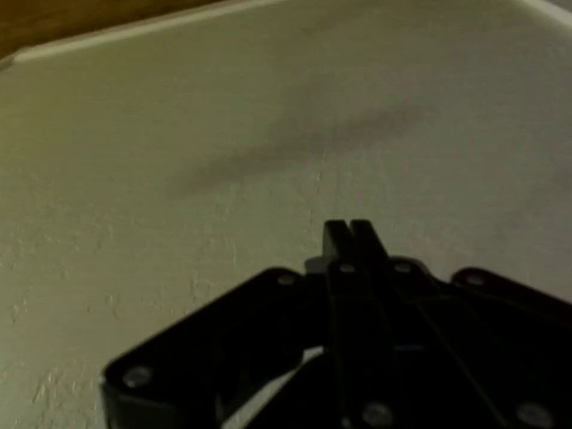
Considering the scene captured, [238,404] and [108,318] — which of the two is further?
[108,318]

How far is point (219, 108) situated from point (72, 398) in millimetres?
433

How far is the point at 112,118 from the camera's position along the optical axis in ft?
2.20

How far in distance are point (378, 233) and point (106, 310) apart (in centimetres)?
21.0

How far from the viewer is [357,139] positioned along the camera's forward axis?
0.45 meters

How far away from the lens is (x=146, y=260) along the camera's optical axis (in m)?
0.36

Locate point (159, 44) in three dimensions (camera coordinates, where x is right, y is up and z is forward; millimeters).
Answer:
(-303, 407, 1037)

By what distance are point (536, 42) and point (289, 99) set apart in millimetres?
322

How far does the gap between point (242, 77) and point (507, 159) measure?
44.8cm

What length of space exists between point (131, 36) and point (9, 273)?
1.00 metres

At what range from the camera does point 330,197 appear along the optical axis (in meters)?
0.38

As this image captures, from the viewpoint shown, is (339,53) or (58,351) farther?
(339,53)

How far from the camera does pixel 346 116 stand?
500mm

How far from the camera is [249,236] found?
0.36m

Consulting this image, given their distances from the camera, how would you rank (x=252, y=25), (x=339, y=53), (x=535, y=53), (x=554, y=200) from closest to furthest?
(x=554, y=200) < (x=535, y=53) < (x=339, y=53) < (x=252, y=25)

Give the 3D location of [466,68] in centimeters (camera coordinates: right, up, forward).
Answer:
(22.1, 18.0, 54.6)

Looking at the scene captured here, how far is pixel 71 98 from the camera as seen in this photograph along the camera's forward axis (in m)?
0.81

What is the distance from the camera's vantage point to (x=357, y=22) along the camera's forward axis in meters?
0.82

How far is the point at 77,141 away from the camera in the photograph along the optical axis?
621 mm

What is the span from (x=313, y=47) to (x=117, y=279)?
550mm

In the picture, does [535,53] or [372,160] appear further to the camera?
[535,53]

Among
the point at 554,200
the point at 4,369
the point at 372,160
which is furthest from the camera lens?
the point at 372,160

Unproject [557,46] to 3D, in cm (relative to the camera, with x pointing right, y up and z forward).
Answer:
(32.9, 20.4, 54.4)
